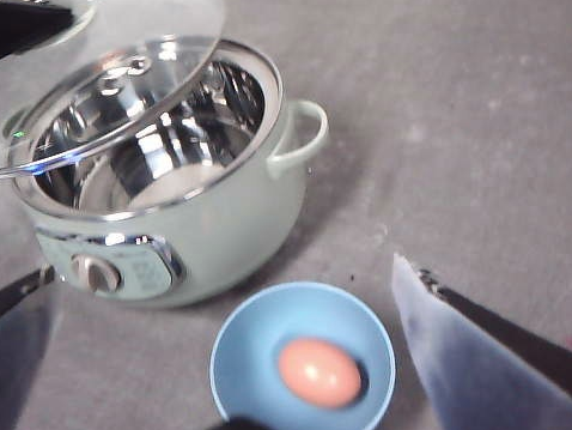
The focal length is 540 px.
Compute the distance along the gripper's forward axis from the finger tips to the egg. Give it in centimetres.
17.3 cm
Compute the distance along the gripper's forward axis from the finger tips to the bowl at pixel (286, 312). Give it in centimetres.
22.0 cm
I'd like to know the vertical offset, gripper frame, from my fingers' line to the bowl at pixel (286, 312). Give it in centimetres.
down 16.6 cm
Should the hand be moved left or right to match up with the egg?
right
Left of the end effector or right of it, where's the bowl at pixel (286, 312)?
right
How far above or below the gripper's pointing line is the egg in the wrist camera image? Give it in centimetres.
down 18.0 cm
